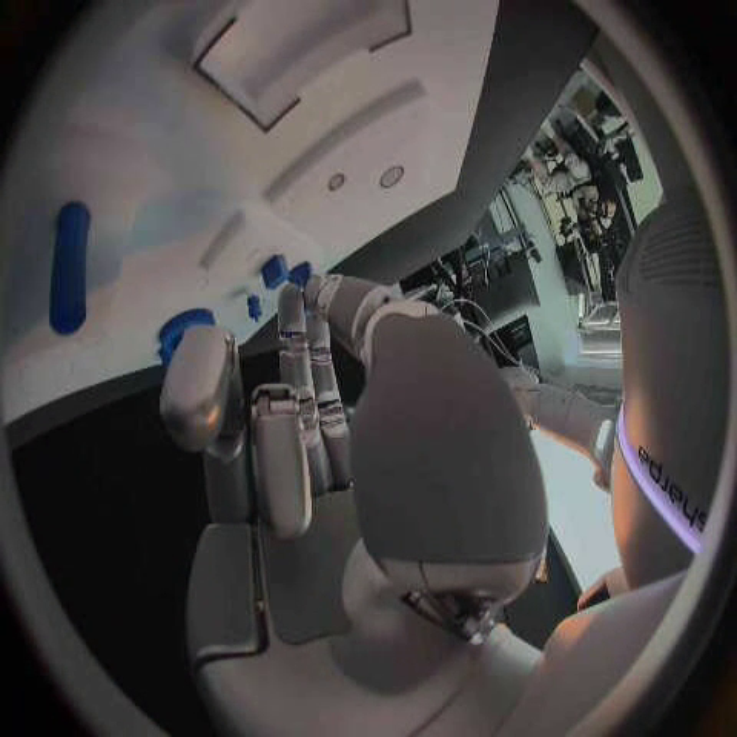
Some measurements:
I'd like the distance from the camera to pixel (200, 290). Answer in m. 0.144 m
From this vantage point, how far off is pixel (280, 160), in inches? 3.5 in
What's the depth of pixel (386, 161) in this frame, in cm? 12.4 cm
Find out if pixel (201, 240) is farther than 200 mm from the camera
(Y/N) N
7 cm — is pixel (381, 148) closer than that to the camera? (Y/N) N
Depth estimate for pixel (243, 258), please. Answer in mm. 144 mm
